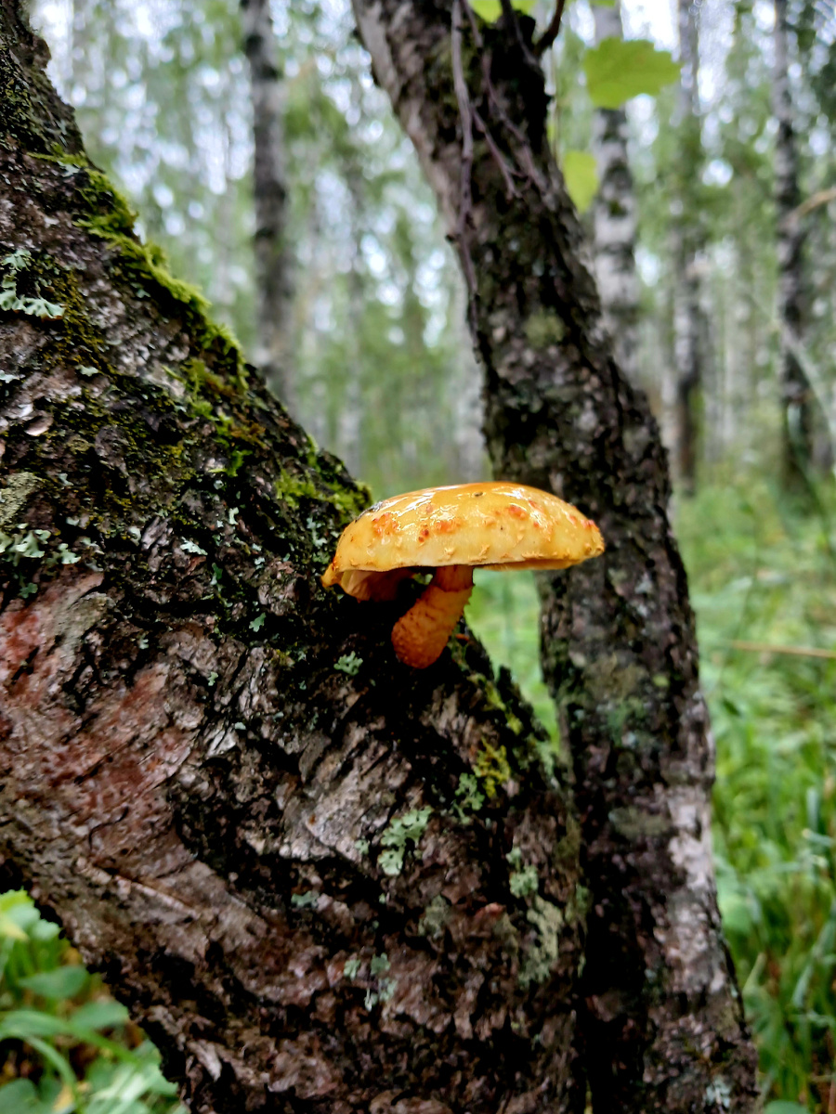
Operator: Please estimate the real-world length of the mushroom, taking its longest visible dimension. No need to be exact.
Robot: 9 centimeters
Operator: Checking: how far is the mushroom stem from my camera right now? No need to be exact.
Robot: 26 centimeters
